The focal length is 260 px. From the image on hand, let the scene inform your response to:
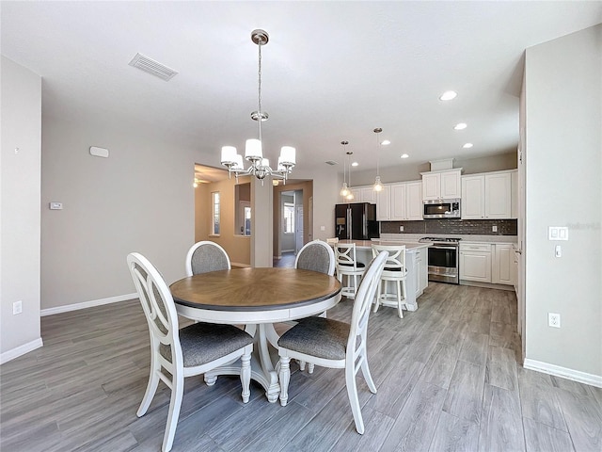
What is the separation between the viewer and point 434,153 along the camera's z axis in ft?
16.8

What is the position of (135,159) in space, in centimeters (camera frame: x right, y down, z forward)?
(-267, -107, 419)

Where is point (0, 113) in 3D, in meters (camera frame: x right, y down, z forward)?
(-2.60, -0.97, 2.24)

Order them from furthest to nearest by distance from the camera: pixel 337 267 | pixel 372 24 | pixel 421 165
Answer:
pixel 421 165 > pixel 337 267 > pixel 372 24

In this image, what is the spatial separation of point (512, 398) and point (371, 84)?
9.33ft

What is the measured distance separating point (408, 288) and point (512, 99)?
8.48 ft

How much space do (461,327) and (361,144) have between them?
316cm

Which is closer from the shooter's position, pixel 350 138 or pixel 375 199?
pixel 350 138

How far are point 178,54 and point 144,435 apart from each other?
2708mm

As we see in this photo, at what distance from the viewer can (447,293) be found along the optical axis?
4566mm

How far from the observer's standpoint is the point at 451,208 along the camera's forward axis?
5438 mm

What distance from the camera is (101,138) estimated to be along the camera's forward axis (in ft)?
12.6

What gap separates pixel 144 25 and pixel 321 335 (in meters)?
2.50

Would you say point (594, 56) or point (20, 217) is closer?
point (594, 56)

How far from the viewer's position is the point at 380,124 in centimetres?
368

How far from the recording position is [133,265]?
4.87ft

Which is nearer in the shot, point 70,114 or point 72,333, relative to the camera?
point 72,333

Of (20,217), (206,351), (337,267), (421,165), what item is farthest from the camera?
(421,165)

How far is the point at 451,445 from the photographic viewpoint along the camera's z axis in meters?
1.38

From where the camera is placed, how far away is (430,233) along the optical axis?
5.97m

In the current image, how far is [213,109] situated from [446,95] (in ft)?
8.90

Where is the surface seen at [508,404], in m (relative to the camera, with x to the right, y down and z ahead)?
(1.37, 1.18, 1.71)

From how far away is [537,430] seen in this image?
4.88ft
